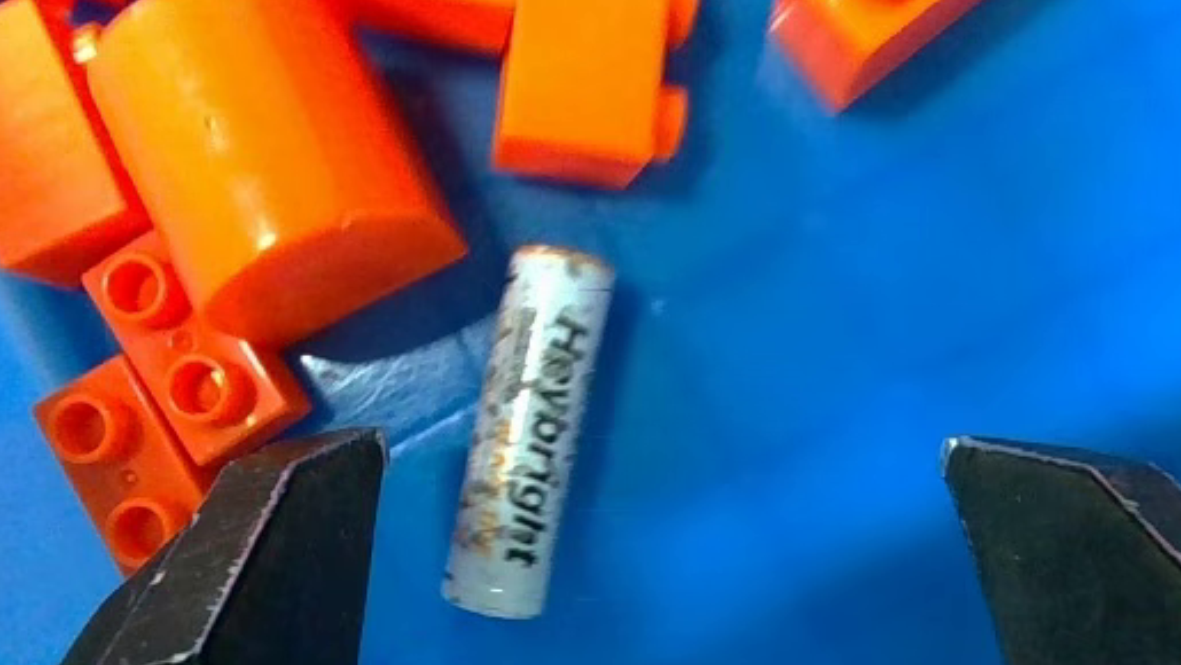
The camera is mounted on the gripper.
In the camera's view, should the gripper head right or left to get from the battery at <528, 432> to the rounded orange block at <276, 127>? left
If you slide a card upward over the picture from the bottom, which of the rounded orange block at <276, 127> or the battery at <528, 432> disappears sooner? the battery
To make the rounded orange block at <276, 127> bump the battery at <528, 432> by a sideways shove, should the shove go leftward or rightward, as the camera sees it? rightward
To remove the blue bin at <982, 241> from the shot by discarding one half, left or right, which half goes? right
